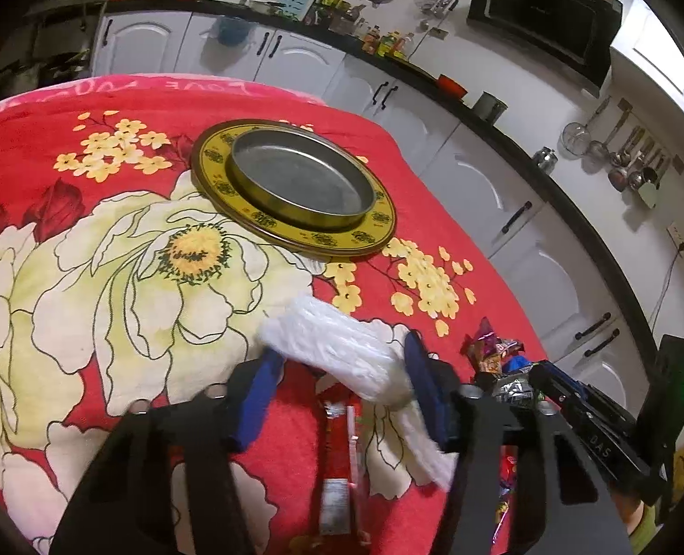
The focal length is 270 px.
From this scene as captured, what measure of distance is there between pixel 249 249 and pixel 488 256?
2.593 feet

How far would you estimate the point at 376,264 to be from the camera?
0.215m

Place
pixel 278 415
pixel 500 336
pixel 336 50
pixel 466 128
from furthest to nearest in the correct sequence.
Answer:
1. pixel 336 50
2. pixel 466 128
3. pixel 500 336
4. pixel 278 415

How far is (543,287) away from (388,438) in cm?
73.8

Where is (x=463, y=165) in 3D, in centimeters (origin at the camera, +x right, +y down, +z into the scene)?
(39.9, -36.6, 77.4)

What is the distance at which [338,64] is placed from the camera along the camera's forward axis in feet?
3.667

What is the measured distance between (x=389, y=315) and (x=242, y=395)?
13.1cm

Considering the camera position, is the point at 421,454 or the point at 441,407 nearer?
the point at 441,407

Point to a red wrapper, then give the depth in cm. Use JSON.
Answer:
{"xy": [340, 457], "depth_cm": 9.9}

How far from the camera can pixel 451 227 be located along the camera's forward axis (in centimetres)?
32.8

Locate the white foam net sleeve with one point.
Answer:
(340, 347)

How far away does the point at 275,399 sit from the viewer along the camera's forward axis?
0.379 feet

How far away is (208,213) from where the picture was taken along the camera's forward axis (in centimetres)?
15.2

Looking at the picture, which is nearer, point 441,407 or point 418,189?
point 441,407

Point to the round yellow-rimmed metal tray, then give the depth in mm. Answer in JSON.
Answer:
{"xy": [296, 188], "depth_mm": 222}

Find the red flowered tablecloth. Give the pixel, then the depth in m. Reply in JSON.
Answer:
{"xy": [119, 258], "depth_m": 0.103}

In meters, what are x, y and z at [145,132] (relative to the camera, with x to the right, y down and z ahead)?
(-0.170, -0.125, 0.164)

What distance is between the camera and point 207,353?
107mm

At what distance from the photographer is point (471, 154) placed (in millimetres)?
742

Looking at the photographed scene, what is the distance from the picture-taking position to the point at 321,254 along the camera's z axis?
181mm

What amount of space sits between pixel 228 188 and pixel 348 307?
12.0 cm
